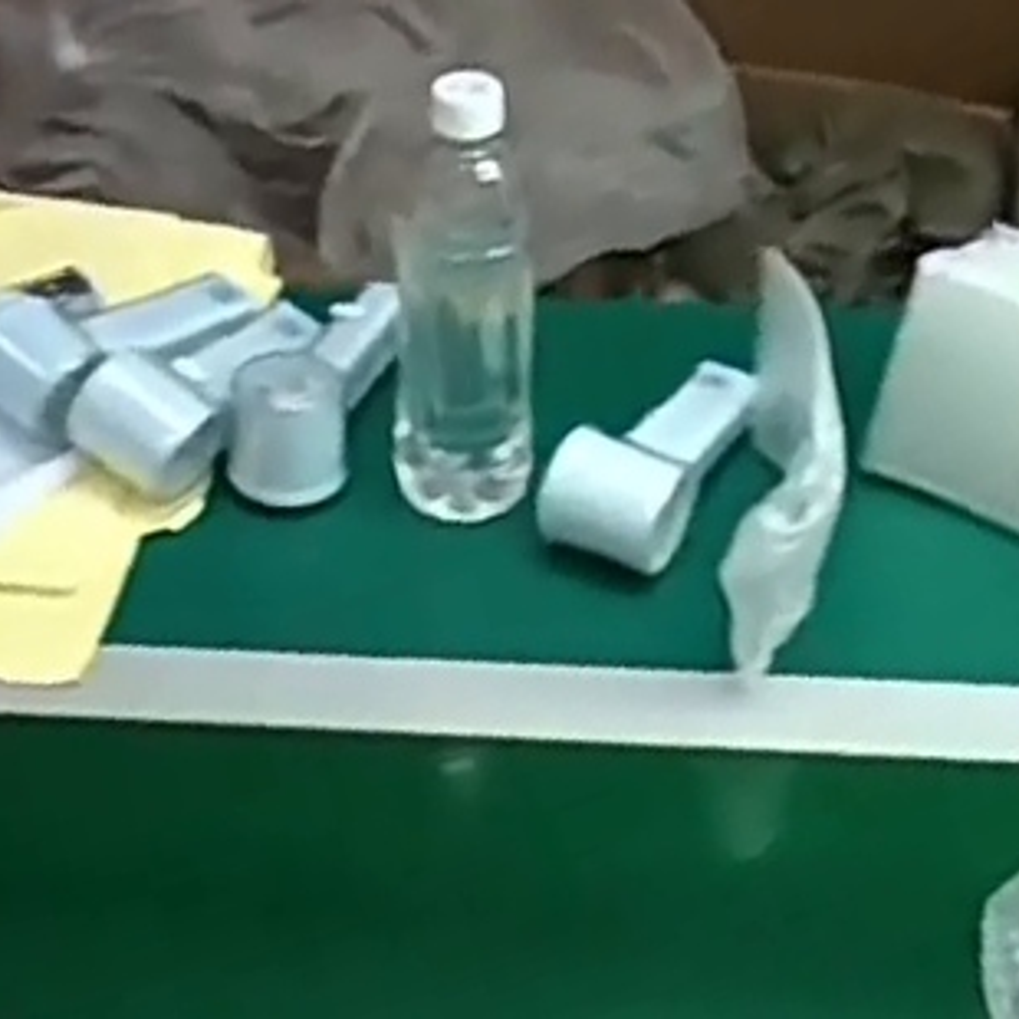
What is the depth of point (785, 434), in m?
0.84
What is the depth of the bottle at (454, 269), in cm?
87.7
